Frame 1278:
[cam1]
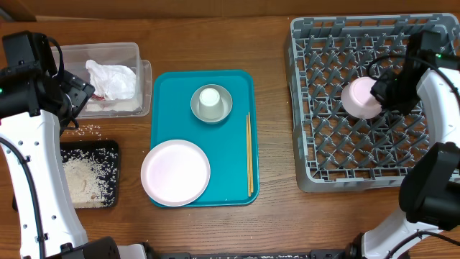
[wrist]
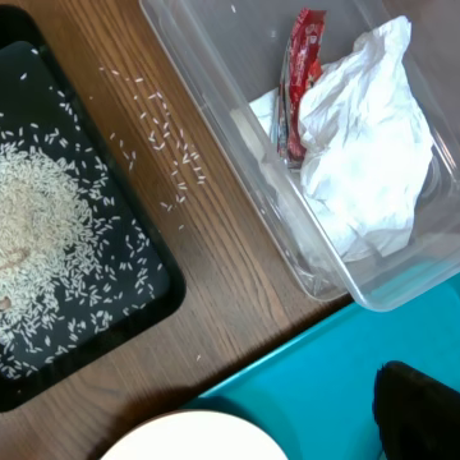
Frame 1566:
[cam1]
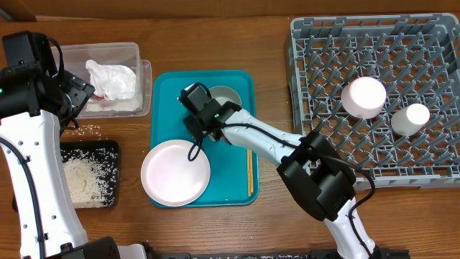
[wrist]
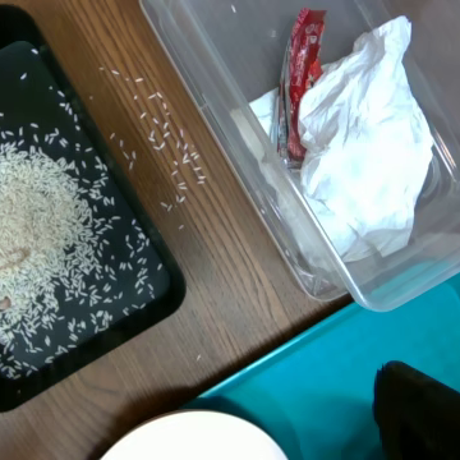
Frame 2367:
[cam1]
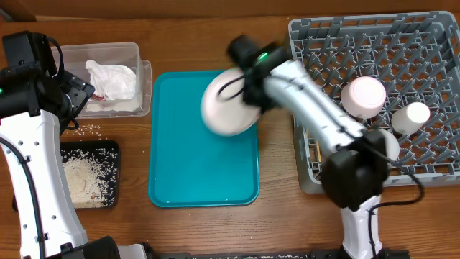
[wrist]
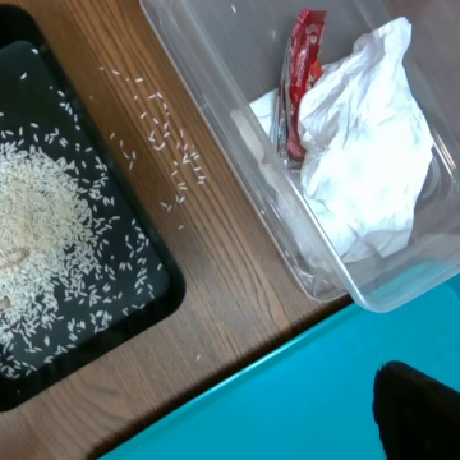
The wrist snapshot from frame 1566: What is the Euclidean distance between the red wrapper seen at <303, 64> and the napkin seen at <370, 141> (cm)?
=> approximately 8.3 cm
